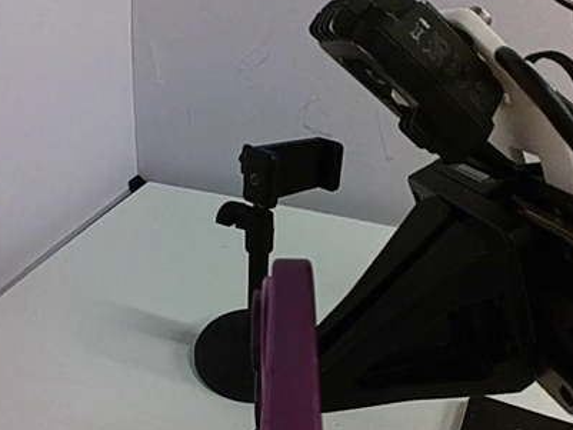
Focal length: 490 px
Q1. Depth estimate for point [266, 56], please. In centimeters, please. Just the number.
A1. 67

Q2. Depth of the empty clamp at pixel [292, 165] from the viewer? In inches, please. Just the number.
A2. 13

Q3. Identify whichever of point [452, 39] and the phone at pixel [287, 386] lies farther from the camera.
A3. point [452, 39]

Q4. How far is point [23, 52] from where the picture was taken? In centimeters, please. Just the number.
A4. 49

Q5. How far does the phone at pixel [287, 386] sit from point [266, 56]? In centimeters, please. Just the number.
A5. 66

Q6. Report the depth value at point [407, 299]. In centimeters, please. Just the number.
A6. 14

